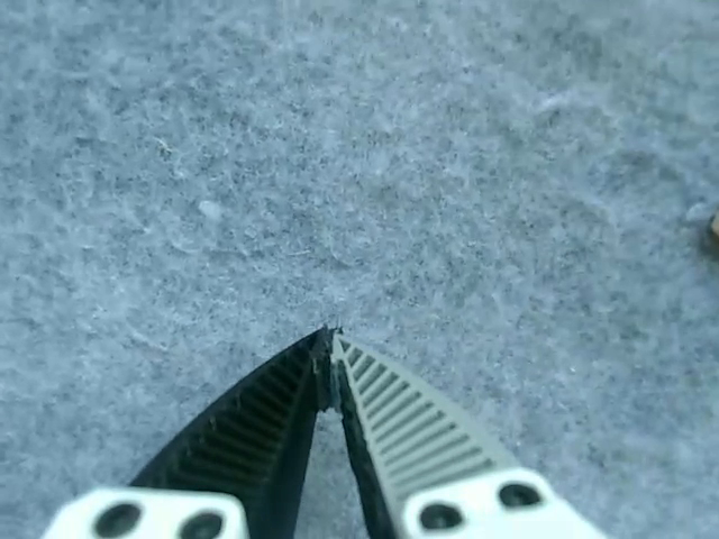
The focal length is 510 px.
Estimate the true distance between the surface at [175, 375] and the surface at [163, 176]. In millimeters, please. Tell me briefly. The distance is about 54 mm.
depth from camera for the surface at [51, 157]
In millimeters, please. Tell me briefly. It's 130 mm away.
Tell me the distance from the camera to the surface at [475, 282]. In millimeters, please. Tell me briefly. Around 136 mm.
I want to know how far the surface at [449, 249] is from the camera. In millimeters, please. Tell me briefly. 134 mm from the camera.
